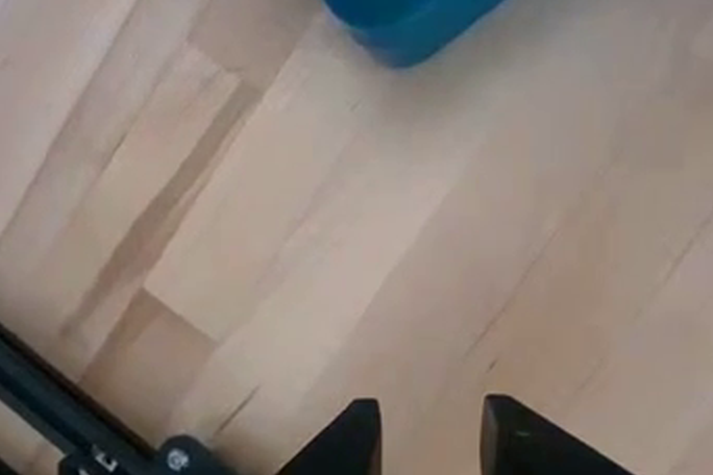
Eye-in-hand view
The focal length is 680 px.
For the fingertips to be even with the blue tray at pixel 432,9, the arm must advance 16.5 cm.
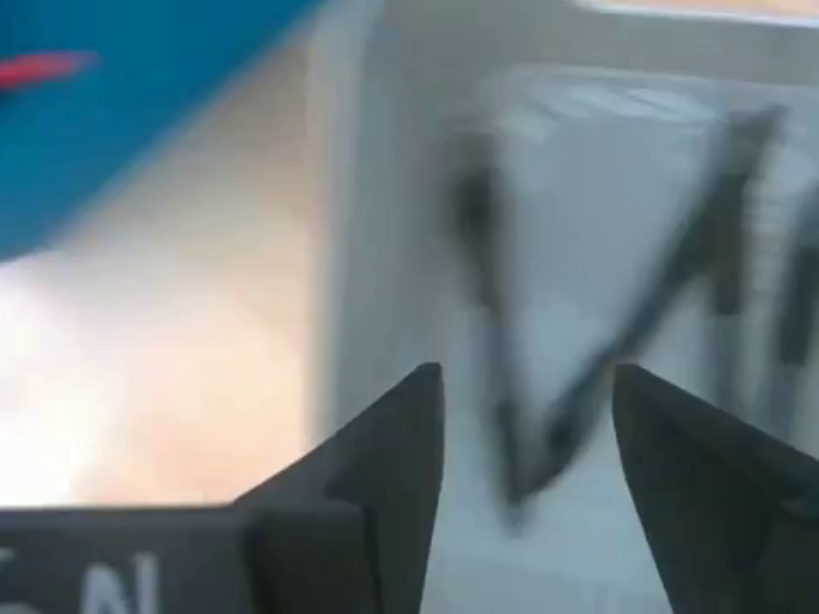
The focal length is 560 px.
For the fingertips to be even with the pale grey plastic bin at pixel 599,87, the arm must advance 8.9 cm.
